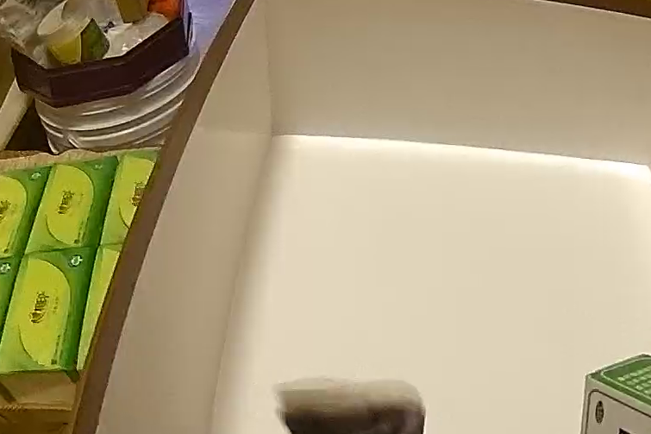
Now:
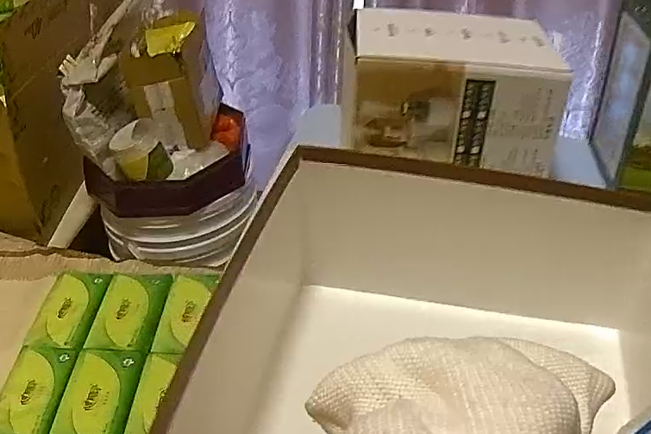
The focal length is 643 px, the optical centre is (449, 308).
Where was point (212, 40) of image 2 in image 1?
out of view
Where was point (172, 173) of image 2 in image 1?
[109, 51]
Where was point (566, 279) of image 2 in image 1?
[593, 107]
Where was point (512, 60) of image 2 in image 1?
out of view
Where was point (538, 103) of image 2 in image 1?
out of view
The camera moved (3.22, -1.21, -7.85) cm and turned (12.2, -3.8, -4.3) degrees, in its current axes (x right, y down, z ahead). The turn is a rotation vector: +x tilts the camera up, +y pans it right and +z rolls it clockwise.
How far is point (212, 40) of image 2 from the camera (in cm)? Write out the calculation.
Same point in image 1: out of view, so can't triangulate
Estimated depth ≈ 142.8 cm
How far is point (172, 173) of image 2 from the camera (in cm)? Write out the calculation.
Same point in image 1: (109, 51)
Lens distortion: too large to triangulate
Estimated depth ≈ 96.3 cm
